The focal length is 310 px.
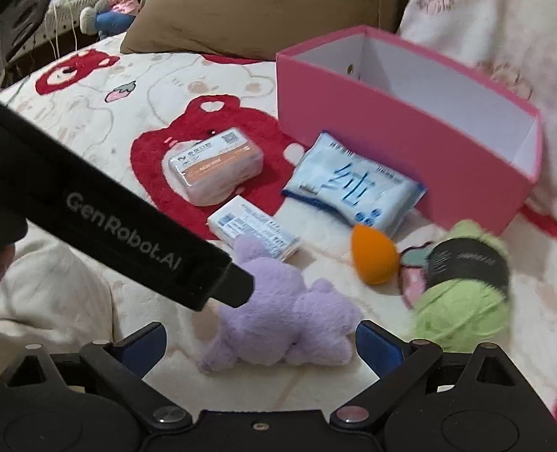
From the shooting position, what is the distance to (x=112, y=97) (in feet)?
1.555

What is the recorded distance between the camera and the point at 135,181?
1.029ft

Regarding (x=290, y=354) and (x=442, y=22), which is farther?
(x=442, y=22)

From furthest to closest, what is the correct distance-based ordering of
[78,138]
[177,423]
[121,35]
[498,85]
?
[121,35] > [78,138] > [498,85] > [177,423]

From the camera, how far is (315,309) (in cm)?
20.3

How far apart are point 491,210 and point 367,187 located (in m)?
0.122

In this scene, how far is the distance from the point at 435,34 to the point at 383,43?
8.5cm

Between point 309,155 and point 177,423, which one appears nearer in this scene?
point 177,423

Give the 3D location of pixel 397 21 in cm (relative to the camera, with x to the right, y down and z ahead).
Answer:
(20.6, -35.3, 41.7)

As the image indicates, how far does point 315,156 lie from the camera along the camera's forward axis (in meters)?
0.310

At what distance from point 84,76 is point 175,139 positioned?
1.351ft

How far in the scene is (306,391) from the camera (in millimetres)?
192

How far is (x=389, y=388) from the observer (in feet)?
0.211

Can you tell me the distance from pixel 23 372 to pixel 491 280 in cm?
25.0

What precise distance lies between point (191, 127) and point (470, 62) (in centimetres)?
40.4

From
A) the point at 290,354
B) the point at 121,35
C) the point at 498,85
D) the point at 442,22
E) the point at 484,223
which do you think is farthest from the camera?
the point at 121,35

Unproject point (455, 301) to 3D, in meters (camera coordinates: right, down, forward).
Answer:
(0.118, 0.047, 0.176)

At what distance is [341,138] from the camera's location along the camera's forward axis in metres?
0.317

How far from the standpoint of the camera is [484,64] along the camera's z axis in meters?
0.316

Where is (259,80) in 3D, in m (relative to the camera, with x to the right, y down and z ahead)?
(-0.029, -0.244, 0.476)

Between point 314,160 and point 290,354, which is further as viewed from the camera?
point 314,160

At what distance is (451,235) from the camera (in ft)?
0.733

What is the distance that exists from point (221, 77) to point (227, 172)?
0.280m
